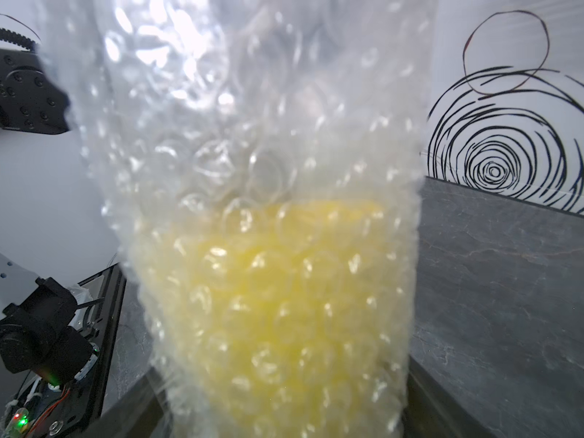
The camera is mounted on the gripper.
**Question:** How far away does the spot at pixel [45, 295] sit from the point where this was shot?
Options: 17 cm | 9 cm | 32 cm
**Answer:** 32 cm

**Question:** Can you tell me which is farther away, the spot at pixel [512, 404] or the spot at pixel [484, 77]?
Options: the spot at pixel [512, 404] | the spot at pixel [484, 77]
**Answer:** the spot at pixel [484, 77]

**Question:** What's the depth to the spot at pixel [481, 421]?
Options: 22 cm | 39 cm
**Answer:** 22 cm

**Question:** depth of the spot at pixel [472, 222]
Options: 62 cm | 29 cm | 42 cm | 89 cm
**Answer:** 42 cm

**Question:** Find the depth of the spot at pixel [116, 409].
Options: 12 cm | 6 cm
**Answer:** 6 cm

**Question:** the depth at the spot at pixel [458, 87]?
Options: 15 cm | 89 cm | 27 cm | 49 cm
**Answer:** 49 cm

